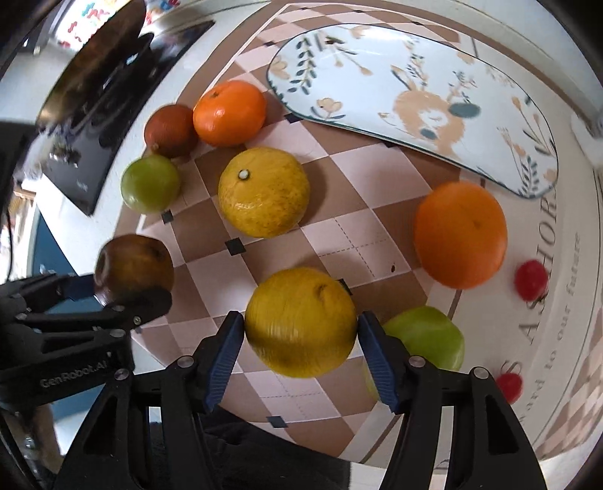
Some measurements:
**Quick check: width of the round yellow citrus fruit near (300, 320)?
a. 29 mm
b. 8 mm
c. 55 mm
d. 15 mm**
c

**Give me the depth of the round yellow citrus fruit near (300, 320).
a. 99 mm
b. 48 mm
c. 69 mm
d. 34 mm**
a

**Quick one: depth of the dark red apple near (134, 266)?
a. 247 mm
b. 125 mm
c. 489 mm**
b

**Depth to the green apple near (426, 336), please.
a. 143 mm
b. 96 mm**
b

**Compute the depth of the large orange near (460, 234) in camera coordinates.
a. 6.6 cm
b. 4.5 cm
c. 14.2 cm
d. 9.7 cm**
d

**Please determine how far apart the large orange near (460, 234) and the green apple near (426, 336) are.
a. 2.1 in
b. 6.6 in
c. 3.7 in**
a

